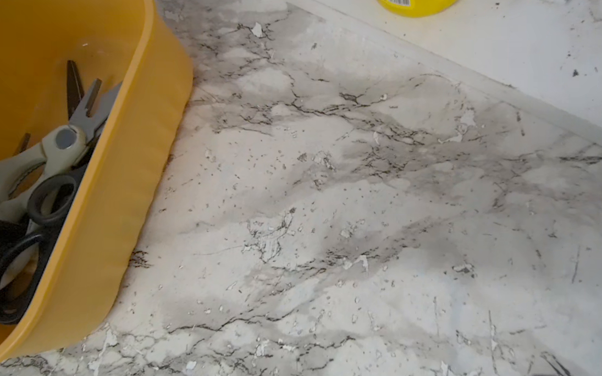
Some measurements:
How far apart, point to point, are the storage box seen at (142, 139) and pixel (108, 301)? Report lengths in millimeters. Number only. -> 100
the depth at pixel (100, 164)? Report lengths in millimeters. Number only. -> 225
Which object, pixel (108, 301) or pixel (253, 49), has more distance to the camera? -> pixel (253, 49)
